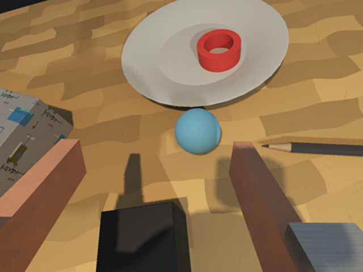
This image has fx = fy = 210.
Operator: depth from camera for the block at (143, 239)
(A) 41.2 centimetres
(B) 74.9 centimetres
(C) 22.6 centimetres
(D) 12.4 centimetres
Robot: (D) 12.4 centimetres
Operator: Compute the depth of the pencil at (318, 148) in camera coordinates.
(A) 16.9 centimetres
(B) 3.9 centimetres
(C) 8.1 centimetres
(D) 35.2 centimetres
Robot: (A) 16.9 centimetres
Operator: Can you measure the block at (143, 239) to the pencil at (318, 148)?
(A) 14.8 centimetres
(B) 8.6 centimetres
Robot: (A) 14.8 centimetres
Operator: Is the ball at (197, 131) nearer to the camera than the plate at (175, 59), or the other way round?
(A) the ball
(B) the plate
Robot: (A) the ball
